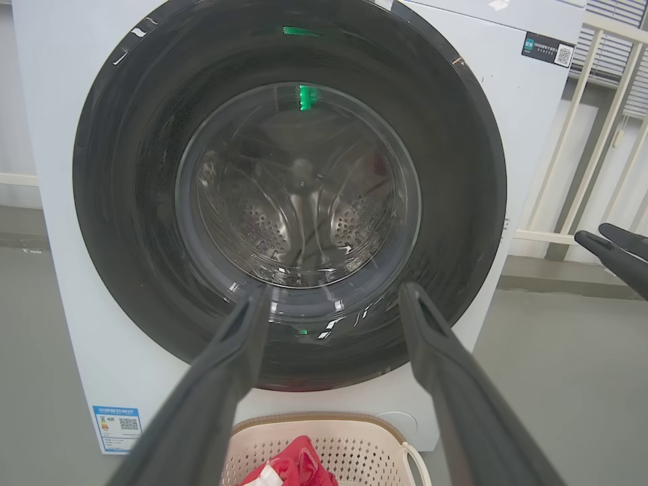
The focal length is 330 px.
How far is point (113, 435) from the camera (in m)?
0.50
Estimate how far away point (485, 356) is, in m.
0.90
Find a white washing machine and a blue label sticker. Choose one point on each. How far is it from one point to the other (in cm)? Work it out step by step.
White washing machine: pixel (289, 142), depth ≈ 39.1 cm
Blue label sticker: pixel (119, 422), depth ≈ 48.8 cm
Gap in the image plane ≈ 48.6 cm
Depth gap = 48.8 − 39.1 = 9.7 cm
Total distance = √(gap in the image plane² + depth gap²) = √(48.6² + 9.7²) = 49.6 cm
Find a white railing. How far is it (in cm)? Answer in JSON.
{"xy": [548, 177], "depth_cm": 136.0}
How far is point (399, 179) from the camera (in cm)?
40.3
